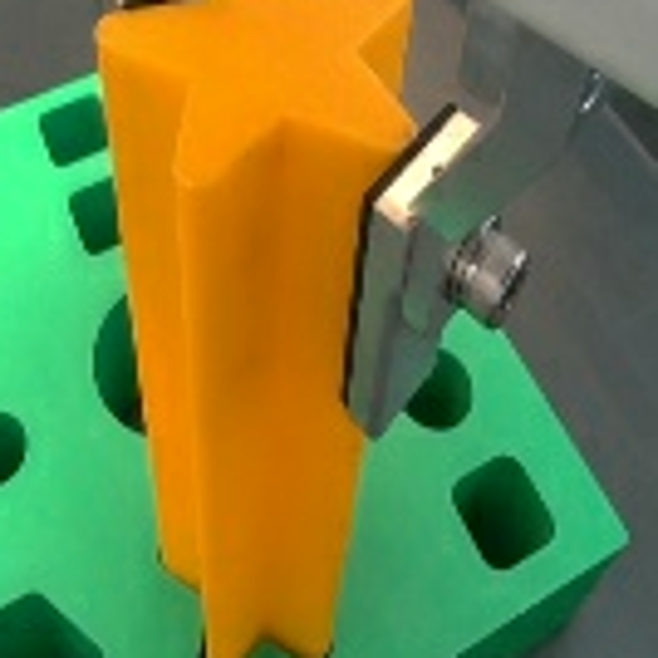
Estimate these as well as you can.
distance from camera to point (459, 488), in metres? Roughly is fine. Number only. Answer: 0.26
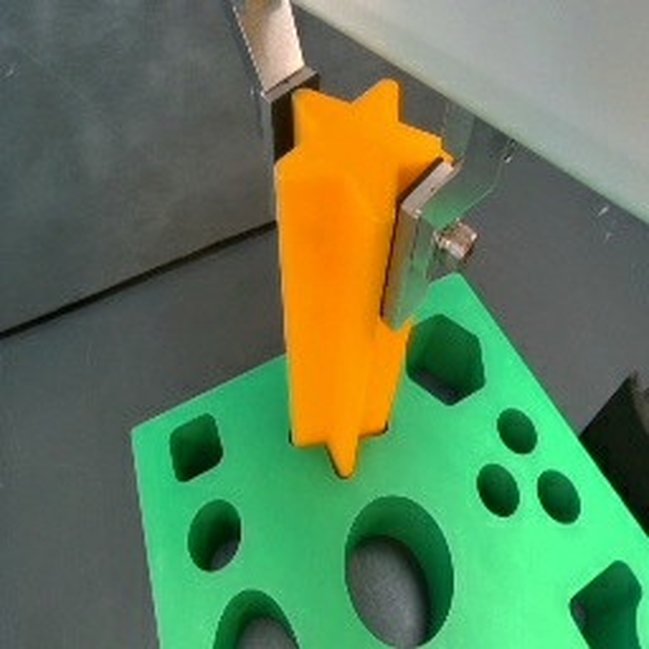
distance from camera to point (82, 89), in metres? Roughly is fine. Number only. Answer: 0.32
